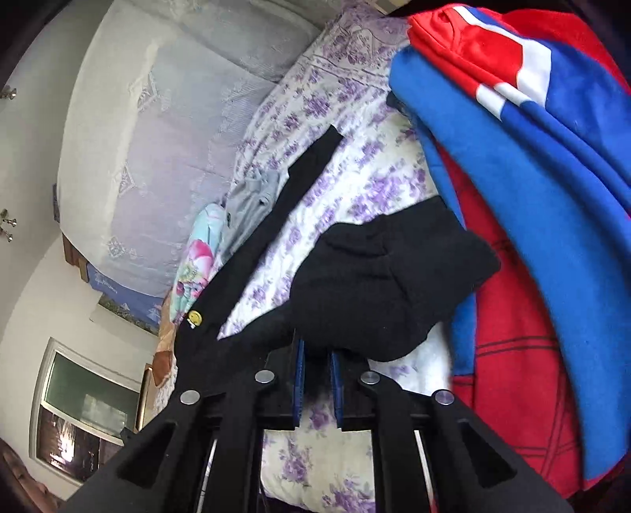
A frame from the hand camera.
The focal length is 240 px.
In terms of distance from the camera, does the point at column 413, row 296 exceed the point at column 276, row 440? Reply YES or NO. NO
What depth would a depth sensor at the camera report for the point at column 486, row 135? around 0.092 metres
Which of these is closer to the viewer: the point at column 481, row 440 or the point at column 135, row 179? the point at column 481, row 440
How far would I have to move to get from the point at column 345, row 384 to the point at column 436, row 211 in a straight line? around 0.105 metres
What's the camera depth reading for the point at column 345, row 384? around 0.075 metres
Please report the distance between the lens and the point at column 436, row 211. around 0.124 metres
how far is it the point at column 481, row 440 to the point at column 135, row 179 around 1.289 metres
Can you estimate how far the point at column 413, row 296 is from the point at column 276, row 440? around 0.173 metres
